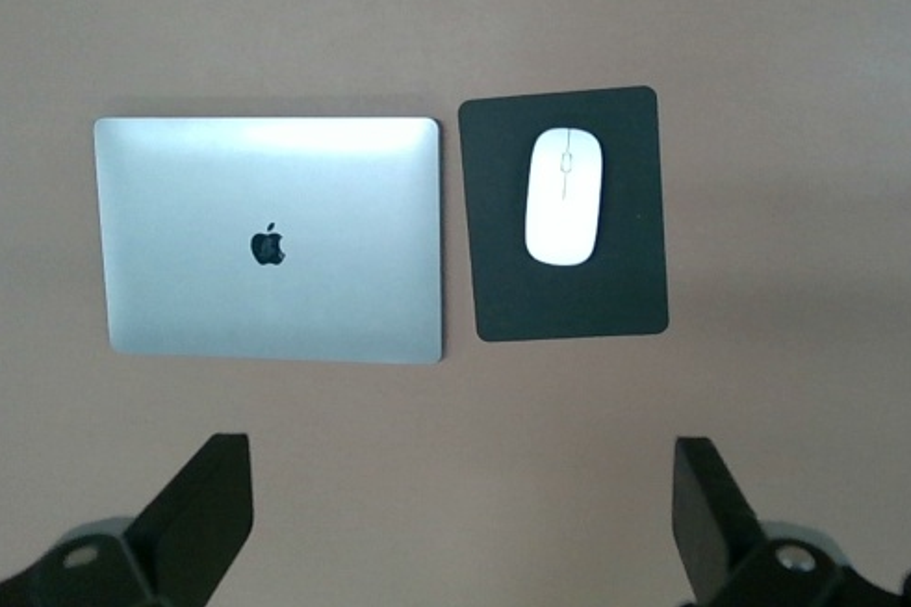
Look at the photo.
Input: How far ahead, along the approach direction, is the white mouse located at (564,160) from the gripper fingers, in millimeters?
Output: 422 millimeters in the pointing direction.
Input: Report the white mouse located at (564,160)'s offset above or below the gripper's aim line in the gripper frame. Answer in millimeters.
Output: Move 58 millimeters up.
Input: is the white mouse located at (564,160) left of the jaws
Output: No
